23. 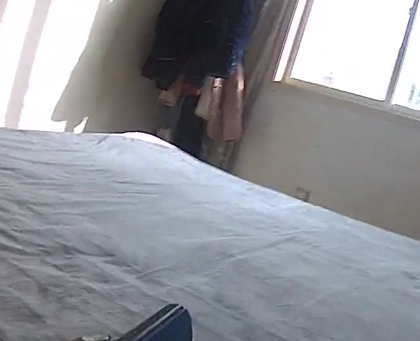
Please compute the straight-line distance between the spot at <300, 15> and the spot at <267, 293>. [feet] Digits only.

8.2

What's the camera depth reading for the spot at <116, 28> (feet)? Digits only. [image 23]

8.6

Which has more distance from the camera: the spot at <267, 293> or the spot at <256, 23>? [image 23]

spot at <256, 23>

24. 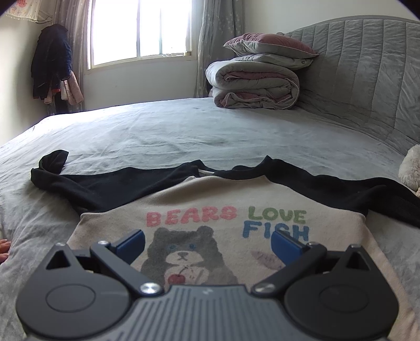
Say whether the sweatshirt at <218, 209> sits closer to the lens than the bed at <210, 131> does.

Yes

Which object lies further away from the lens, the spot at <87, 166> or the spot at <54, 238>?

spot at <87, 166>

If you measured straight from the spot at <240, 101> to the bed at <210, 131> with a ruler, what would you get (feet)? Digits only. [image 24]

1.7

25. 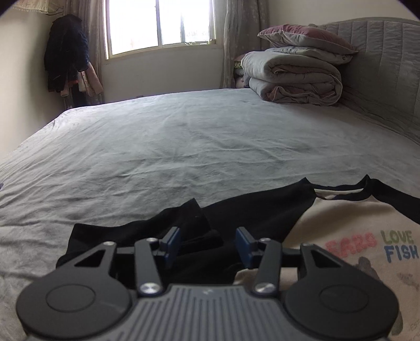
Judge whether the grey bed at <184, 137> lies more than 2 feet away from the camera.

No

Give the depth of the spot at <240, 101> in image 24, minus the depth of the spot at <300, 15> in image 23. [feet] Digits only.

-6.3

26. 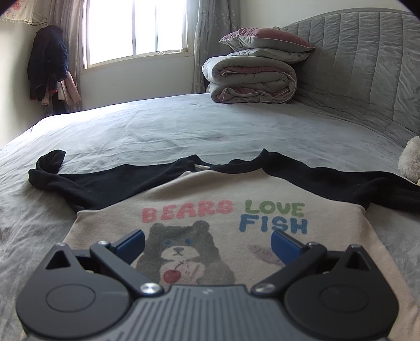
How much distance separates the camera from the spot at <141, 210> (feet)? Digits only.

0.8

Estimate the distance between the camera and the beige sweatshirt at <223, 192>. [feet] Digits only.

0.9

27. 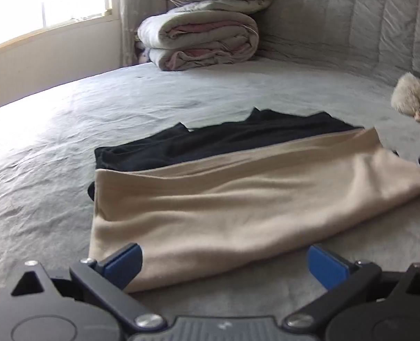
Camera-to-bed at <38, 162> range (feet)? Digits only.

1.2

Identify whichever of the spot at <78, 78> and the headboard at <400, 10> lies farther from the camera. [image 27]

spot at <78, 78>

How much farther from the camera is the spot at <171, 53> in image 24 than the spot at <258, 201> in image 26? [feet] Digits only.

6.1

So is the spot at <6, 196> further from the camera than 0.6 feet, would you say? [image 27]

Yes

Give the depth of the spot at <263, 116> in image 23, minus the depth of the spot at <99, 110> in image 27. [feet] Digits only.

7.6

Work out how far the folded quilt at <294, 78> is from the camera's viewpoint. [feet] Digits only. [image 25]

2.7

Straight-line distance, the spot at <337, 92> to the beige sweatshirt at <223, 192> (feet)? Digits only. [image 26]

3.0

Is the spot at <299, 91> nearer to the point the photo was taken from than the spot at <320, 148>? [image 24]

No

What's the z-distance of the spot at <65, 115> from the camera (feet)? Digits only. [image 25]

3.5

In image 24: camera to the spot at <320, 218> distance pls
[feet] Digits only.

0.7

